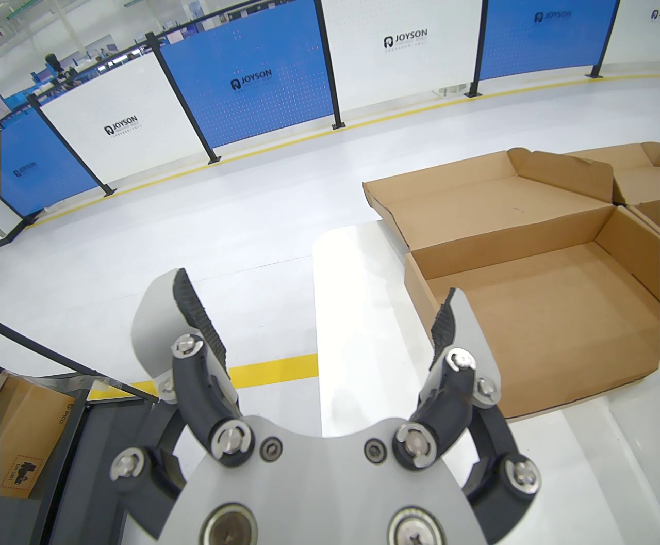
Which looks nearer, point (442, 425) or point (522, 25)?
point (442, 425)

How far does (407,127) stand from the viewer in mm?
2313

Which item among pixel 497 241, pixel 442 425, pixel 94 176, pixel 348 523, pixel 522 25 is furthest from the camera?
pixel 94 176

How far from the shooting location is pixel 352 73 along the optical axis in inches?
89.16

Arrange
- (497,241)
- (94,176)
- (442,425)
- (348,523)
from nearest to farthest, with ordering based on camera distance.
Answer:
1. (348,523)
2. (442,425)
3. (497,241)
4. (94,176)

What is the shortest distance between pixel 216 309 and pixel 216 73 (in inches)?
89.70

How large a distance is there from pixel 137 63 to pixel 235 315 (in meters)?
2.533

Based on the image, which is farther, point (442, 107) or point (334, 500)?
point (442, 107)

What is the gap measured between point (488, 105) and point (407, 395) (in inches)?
123.48

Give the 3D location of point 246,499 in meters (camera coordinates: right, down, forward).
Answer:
(-0.015, 0.045, 0.048)

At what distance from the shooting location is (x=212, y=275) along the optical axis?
148.2 centimetres

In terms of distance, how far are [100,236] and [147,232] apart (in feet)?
1.776

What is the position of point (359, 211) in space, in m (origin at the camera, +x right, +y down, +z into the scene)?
(0.253, -0.438, 1.620)

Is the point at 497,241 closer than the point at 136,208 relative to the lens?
Yes

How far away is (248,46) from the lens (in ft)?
6.768

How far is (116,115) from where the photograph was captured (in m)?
2.234

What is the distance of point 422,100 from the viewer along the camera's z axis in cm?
263.8

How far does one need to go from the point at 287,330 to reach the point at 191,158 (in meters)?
2.562

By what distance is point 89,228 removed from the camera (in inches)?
87.29

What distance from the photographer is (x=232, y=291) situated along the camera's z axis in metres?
1.368

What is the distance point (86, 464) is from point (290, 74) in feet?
9.800

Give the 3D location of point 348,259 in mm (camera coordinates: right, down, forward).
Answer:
(51, -34, 446)

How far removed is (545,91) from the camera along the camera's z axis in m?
2.320
